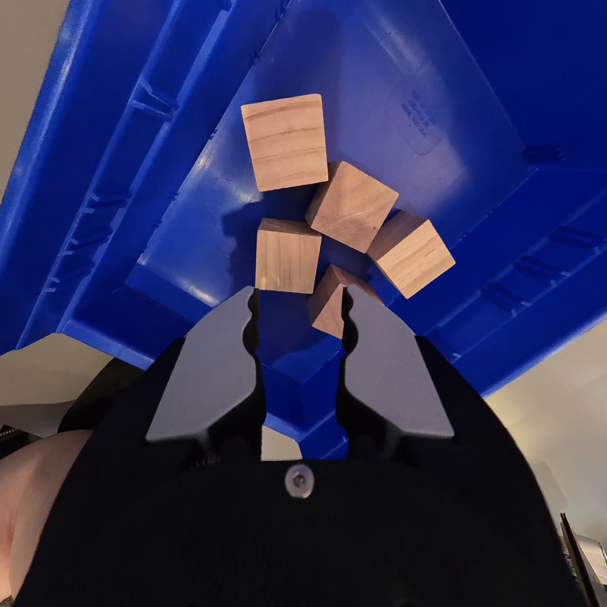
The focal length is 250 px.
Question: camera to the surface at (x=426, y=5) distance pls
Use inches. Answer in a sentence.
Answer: Measured from the camera, the surface at (x=426, y=5) is 5.4in away.

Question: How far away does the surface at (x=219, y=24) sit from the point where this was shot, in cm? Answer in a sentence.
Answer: The z-distance from the camera to the surface at (x=219, y=24) is 9.9cm.

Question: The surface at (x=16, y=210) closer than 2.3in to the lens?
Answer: No

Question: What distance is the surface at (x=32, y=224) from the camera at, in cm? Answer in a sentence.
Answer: The distance between the lens and the surface at (x=32, y=224) is 8.8cm.

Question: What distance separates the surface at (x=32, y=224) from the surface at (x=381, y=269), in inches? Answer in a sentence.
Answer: The surface at (x=32, y=224) and the surface at (x=381, y=269) sit about 6.7in from each other.

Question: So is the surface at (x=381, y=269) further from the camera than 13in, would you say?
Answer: No

